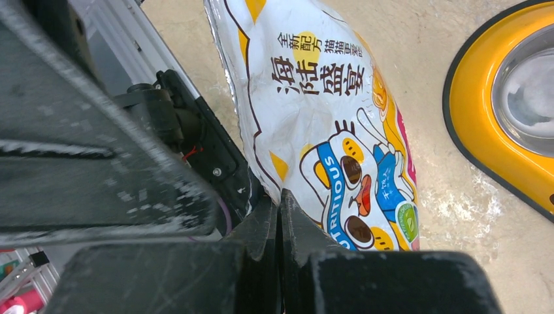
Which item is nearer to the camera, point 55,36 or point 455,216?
point 55,36

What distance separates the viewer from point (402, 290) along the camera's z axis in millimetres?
31

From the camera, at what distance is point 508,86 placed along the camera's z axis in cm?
32.2

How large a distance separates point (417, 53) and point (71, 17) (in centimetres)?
36.3

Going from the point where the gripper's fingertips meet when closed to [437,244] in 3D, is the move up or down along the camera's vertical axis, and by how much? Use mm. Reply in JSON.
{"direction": "down", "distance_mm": 87}

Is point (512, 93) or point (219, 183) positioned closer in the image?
point (512, 93)

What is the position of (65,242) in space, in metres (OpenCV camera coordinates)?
(-0.056, 0.021, 0.072)

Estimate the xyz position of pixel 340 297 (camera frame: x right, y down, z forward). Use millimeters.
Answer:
(6, 15, 30)

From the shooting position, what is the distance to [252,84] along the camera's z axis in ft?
0.430

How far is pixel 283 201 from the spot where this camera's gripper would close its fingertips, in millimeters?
25

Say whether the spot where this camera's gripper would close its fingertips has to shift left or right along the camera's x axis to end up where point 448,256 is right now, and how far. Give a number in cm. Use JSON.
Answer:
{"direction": "right", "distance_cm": 2.2}

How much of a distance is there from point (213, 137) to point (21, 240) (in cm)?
39.1

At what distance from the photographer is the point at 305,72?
0.162 meters

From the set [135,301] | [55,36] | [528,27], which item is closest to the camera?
[135,301]

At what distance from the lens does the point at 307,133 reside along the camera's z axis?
15.8cm

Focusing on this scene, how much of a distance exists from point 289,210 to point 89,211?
0.066m

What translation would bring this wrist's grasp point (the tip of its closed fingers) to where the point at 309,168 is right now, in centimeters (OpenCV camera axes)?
(1.7, -2.2, 0.9)

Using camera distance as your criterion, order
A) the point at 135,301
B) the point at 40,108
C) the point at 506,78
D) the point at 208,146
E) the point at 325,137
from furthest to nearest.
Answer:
1. the point at 208,146
2. the point at 506,78
3. the point at 325,137
4. the point at 40,108
5. the point at 135,301

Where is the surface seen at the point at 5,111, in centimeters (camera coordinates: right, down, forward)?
(-7.0, -1.3, 7.1)

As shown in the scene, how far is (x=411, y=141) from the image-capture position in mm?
374

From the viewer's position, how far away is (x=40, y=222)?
72 millimetres

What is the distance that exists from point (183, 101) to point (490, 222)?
0.468 meters

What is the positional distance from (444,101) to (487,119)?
0.058 m

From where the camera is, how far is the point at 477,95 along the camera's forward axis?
312mm

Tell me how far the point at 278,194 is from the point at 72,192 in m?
0.076

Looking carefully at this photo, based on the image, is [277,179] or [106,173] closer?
[106,173]

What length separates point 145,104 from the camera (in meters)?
0.332
